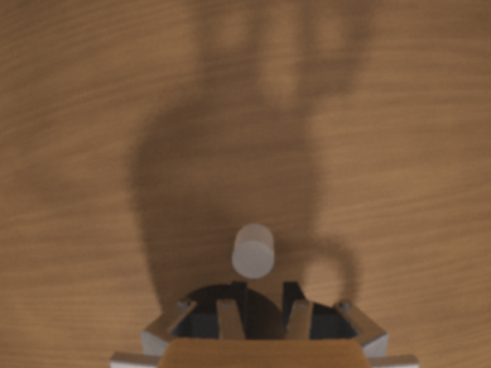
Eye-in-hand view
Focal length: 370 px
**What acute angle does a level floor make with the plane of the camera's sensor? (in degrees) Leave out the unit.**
15

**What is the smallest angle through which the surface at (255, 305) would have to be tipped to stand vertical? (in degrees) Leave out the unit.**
4

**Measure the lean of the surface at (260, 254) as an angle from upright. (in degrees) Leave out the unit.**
90

